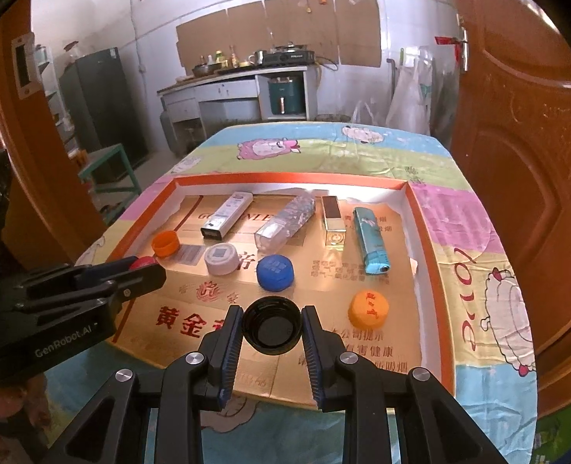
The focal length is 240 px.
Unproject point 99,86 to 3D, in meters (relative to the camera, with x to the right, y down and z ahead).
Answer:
(-1.811, -1.520, 1.512)

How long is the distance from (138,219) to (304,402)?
24.8 centimetres

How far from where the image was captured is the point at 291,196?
28.4 centimetres

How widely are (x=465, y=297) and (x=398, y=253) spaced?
0.258 feet

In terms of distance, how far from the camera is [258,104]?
1549mm

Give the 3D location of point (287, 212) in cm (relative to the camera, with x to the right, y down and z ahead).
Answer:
(0.2, -1.8, 23.0)

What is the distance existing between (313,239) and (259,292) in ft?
0.24

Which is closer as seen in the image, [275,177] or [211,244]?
[211,244]

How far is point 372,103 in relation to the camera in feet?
3.87

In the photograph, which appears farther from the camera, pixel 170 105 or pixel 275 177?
pixel 170 105

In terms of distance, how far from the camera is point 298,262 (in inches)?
8.08

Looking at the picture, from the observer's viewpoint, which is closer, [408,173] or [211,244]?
[211,244]

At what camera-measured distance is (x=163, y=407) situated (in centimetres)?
4.5

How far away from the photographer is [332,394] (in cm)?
6.0

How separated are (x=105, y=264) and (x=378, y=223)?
0.25 metres

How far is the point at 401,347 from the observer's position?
0.466ft

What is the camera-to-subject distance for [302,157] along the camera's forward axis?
37.7 cm

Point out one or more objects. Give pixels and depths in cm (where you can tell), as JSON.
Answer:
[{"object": "green stool", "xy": [127, 167], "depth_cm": 132.2}, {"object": "black cap", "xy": [272, 330], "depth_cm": 11.2}, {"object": "yellow-orange cap", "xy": [368, 309], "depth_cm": 15.4}, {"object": "teal lighter", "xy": [371, 239], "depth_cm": 20.4}, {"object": "gold lighter", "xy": [332, 221], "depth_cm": 21.7}, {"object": "clear lighter", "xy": [286, 223]}]
